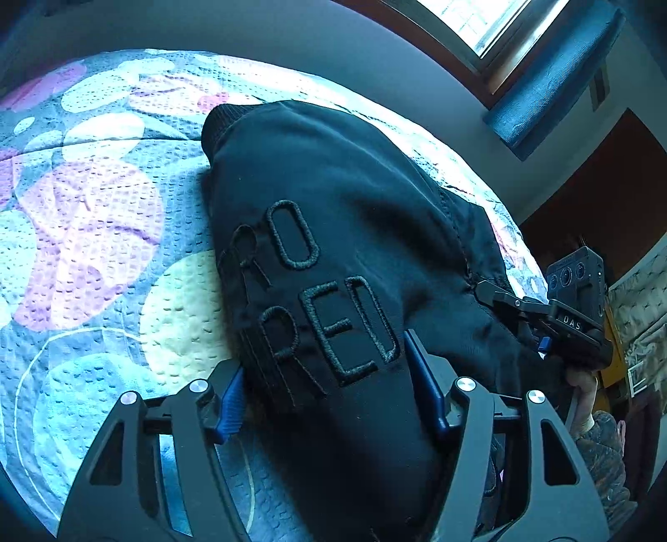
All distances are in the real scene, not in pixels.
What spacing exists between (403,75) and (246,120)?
705mm

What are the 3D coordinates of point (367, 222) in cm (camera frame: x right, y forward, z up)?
(1.8, 12.8, 2.5)

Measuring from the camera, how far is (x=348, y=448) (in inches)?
2.71

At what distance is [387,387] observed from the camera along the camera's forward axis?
0.264ft

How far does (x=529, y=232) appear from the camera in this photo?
1479mm

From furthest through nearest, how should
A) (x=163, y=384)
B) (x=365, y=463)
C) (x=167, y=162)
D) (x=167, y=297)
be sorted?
(x=167, y=162) → (x=167, y=297) → (x=163, y=384) → (x=365, y=463)

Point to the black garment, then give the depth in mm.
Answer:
(334,250), 101 mm

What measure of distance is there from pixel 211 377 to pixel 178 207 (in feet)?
0.357

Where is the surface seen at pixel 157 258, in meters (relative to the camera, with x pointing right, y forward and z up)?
(-0.094, 0.116, 0.007)

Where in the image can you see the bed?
[104,250]

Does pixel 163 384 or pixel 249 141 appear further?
pixel 249 141

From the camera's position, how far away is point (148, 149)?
0.474 feet

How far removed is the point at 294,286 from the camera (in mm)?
91

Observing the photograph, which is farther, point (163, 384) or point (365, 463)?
point (163, 384)

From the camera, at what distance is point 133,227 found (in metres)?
0.115

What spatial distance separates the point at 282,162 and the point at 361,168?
4.8 cm

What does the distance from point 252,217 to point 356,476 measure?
0.348ft

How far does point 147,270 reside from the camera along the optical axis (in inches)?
4.34

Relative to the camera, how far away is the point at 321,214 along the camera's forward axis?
108mm
